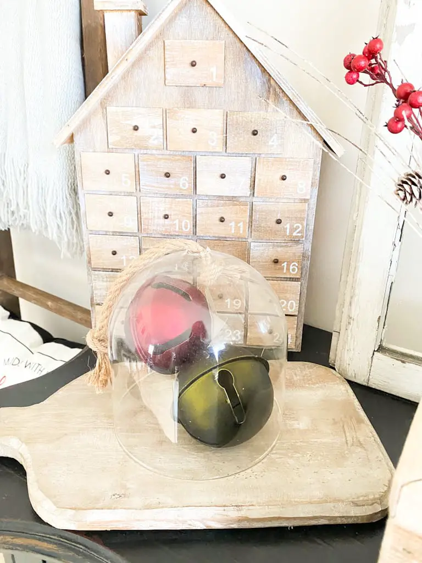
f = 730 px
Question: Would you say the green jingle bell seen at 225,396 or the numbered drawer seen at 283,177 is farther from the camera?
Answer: It's the numbered drawer.

